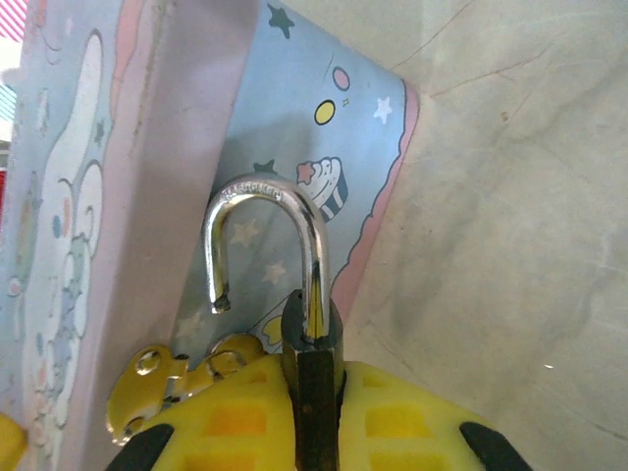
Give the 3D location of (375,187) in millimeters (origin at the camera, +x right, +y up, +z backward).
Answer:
(18, 14, -107)

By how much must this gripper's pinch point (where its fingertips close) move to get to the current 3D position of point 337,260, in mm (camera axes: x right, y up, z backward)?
(6, 28, -15)

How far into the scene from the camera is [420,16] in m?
0.11

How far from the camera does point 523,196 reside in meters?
0.09

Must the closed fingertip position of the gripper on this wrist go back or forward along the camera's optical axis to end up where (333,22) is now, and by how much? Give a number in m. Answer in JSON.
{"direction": "forward", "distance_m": 0.041}

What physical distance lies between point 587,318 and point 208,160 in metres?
0.08

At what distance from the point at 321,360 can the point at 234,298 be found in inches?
1.09

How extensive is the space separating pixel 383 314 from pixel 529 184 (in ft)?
0.17

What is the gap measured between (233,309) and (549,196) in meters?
0.07

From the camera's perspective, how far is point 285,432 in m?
0.06

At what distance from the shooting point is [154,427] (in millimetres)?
64

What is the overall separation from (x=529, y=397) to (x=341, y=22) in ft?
0.41

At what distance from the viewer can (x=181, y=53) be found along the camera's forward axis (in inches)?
2.39

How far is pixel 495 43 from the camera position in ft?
0.31

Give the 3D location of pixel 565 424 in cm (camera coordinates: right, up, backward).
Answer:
(5.4, -3.9, -8.0)

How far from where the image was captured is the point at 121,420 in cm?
7.7

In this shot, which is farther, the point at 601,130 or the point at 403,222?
the point at 403,222

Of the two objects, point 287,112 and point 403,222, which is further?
point 403,222

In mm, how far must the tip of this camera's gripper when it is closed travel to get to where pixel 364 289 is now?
35

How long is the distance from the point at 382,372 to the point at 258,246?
38 millimetres

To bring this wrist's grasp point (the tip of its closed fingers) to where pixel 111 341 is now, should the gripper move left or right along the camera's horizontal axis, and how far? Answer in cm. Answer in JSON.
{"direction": "left", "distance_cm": 3.8}

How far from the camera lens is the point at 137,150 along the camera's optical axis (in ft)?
0.21

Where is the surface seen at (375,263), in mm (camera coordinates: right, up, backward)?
(20, -8, -116)

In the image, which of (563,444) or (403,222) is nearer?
(563,444)

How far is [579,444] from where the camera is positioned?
0.08 metres
